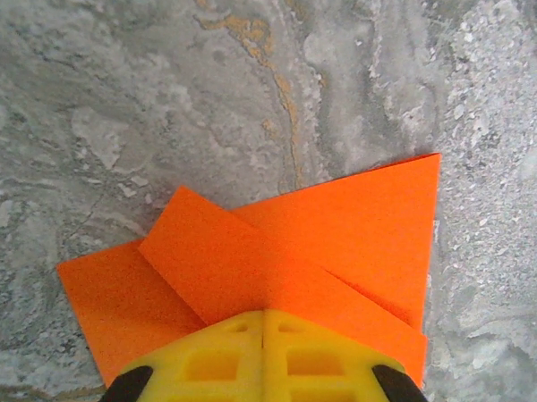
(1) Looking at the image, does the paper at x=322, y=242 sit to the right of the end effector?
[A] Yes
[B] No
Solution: [A]
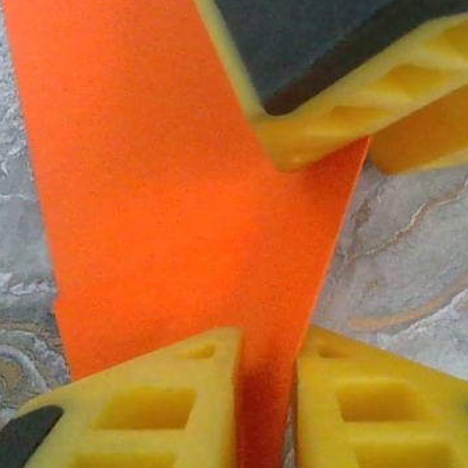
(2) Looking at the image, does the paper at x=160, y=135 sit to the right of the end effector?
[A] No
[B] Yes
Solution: [A]
